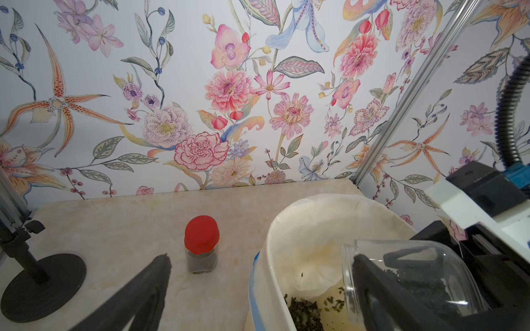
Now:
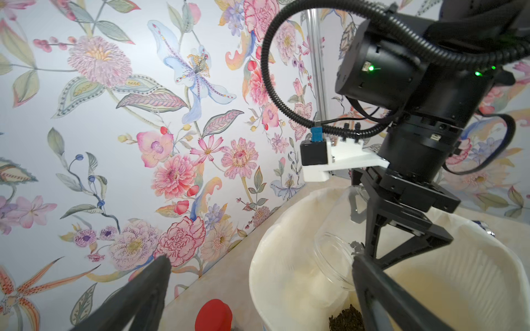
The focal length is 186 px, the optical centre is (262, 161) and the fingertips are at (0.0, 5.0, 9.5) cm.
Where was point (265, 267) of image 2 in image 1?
[281, 228]
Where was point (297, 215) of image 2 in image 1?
[331, 205]
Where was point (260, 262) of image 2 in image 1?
[282, 222]
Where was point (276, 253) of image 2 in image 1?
[295, 223]
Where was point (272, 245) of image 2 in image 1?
[297, 214]
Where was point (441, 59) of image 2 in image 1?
out of view
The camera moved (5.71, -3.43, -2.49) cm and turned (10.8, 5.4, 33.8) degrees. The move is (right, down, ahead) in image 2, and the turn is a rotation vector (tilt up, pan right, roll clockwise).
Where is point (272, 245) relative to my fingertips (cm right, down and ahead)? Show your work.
In image 1: (297, 214)
Lens distortion: small
Without the rotation = (297, 214) rotated by (-10.8, -5.4, -33.8) degrees = (316, 225)
Parallax in x = 316 - 272 = 44 px
Pixels from centre = 316 - 262 = 54 px
Depth = (focal length * move right - pixels from centre * move ahead) / parallax = (186 * 5.71 - 54 * (-2.49)) / 44 = (1062.06 - (-134.46)) / 44 = 1196.52 / 44 = 27.2 cm
Right of the camera ≈ 1.4 cm
Down from the camera ≈ 11.5 cm
From the fingertips = (right, down, depth) - fingertips = (1.4, 11.5, 27.2) - (0.0, 5.0, 9.5) = (1.4, 6.5, 17.7) cm
Would the fingertips close on that exact spot? no
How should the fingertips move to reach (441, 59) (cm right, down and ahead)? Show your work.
In image 1: out of view, so can't triangulate
Estimated depth ≈ 14.4 cm
Right of the camera ≈ 13.9 cm
Down from the camera ≈ -7.4 cm
From the fingertips = (right, down, depth) - fingertips = (13.9, -7.4, 14.4) - (0.0, 5.0, 9.5) = (13.9, -12.4, 4.9) cm
Would the fingertips close on that exact spot? no
